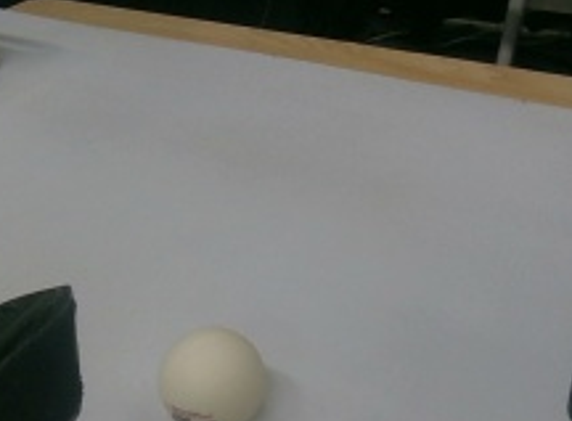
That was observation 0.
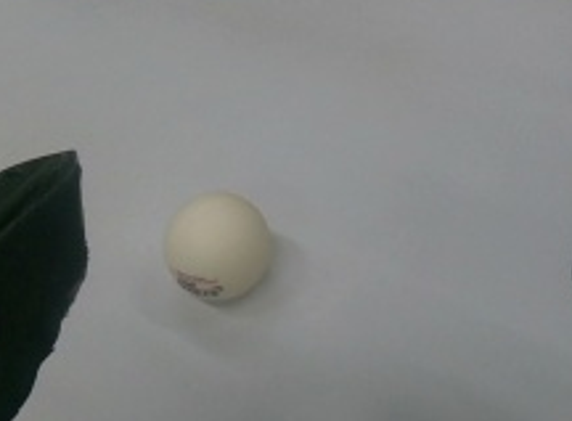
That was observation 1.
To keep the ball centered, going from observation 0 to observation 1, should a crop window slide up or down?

up

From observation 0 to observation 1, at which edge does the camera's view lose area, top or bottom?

top

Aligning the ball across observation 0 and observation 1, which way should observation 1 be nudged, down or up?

down

